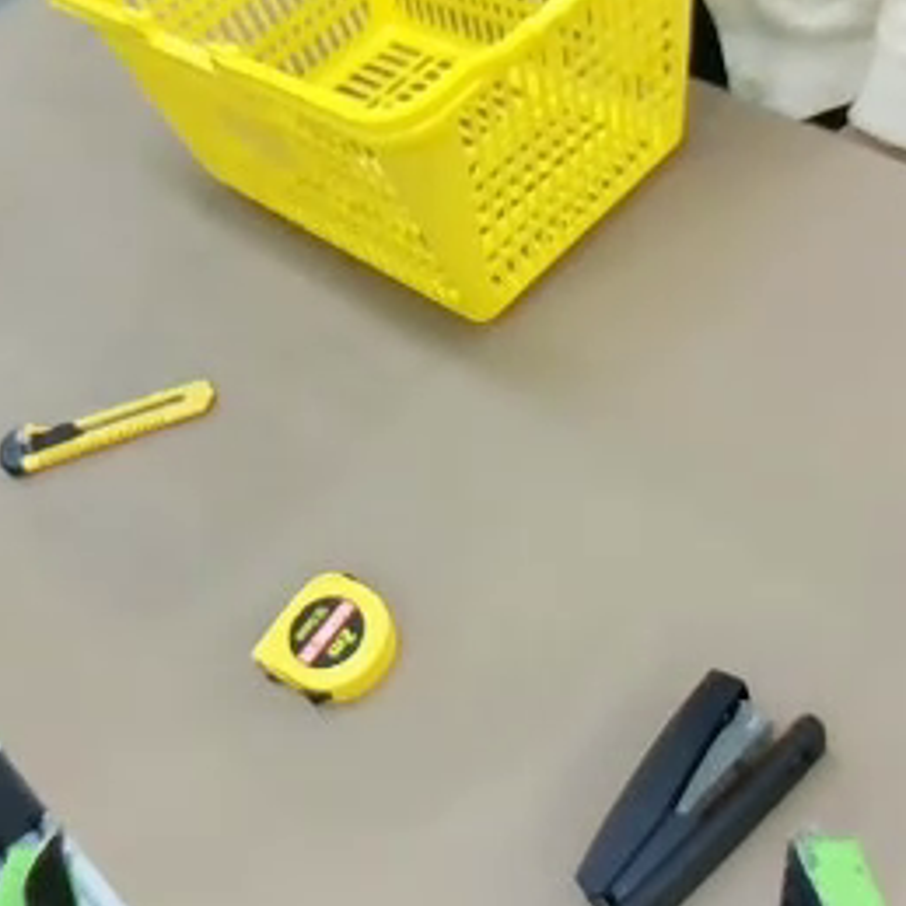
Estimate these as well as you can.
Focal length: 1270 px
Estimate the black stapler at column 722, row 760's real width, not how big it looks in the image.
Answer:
5.2 centimeters
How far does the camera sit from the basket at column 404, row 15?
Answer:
89.2 centimeters
